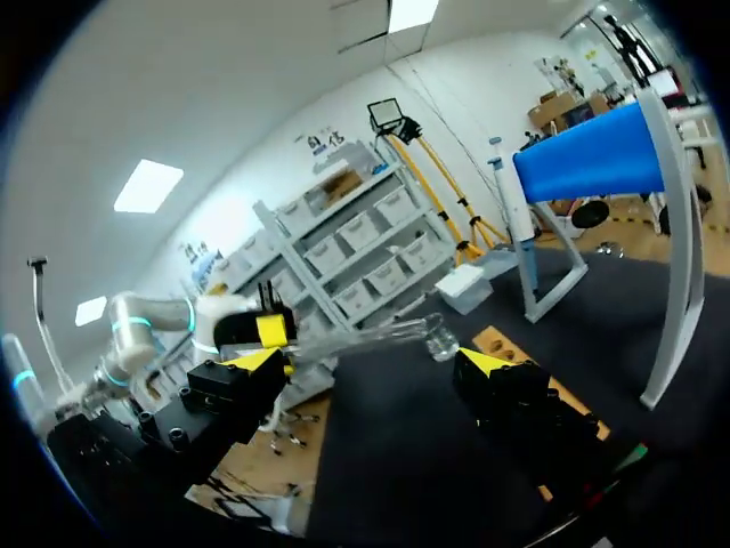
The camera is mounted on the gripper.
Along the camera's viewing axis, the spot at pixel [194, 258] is 236 cm out.
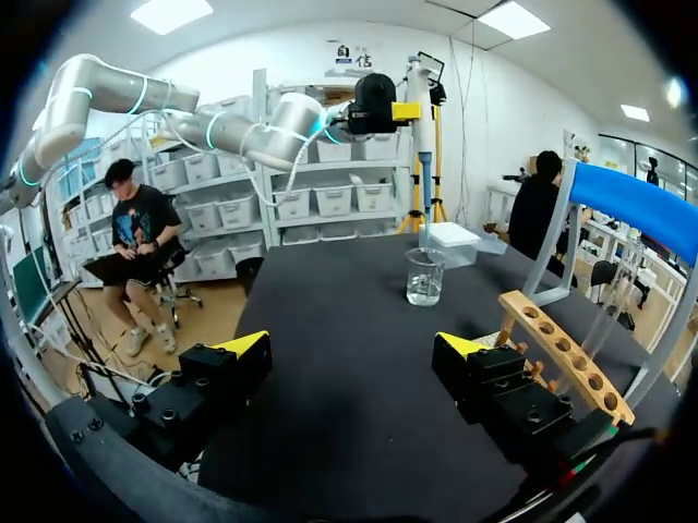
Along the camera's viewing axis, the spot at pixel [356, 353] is 28 cm out.
